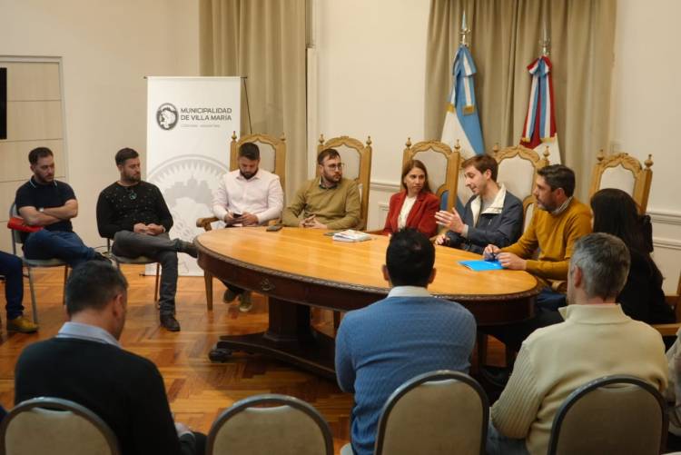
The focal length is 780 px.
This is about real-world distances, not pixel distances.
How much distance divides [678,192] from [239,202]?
3.08 m

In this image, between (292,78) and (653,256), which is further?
(292,78)

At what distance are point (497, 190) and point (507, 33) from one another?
1540 mm

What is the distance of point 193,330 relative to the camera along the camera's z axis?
17.1 feet

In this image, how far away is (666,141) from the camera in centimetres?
510

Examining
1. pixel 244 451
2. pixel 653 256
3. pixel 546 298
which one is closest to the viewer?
pixel 244 451

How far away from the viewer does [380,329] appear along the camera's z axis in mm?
2330

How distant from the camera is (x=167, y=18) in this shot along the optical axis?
793cm

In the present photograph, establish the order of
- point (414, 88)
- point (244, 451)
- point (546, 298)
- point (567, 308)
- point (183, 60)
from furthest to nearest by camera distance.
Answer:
1. point (183, 60)
2. point (414, 88)
3. point (546, 298)
4. point (567, 308)
5. point (244, 451)

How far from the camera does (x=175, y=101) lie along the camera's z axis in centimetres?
684

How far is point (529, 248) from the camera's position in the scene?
4402 millimetres

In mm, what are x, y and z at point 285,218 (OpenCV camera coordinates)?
(-403, -67, 5711)

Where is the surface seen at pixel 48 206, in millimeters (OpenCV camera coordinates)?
(-2057, -147, 5488)

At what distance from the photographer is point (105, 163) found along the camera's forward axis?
768 cm

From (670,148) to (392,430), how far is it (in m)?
3.72

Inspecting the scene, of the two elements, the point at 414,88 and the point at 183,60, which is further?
the point at 183,60

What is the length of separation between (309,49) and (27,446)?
18.2 feet

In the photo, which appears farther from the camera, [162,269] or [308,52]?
[308,52]

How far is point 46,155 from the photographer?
17.7ft

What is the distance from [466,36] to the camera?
5.96 meters

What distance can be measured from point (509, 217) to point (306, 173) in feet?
9.40

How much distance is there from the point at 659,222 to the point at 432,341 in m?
3.41

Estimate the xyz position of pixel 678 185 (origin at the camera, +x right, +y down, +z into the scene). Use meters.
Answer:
(2.20, -0.27, 5.06)
